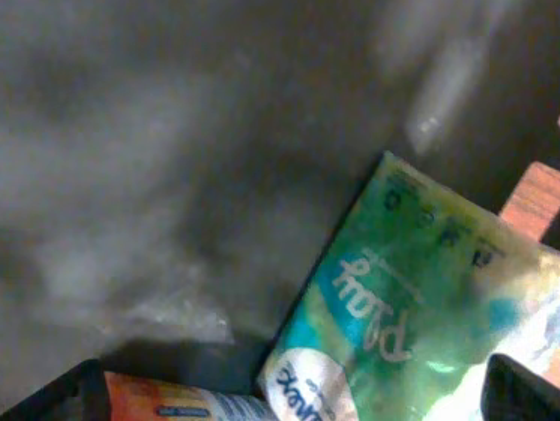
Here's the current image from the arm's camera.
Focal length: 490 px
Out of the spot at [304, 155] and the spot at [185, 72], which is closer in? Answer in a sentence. From the camera's viewpoint, the closer of the spot at [304, 155] and the spot at [185, 72] is the spot at [185, 72].
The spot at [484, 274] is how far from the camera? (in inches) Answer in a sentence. In this image, the depth of the spot at [484, 274] is roughly 3.6 inches.
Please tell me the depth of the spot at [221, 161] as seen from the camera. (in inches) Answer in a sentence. From where the picture was taken, the spot at [221, 161] is about 4.0 inches away.
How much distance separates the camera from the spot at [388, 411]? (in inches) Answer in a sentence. The spot at [388, 411] has a depth from the camera of 3.9 inches.
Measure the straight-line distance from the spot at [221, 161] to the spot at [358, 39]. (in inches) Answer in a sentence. Going straight from the spot at [221, 161] to the spot at [358, 39] covers 1.5 inches.
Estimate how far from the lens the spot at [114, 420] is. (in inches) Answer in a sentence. The distance between the lens and the spot at [114, 420] is 4.0 inches.
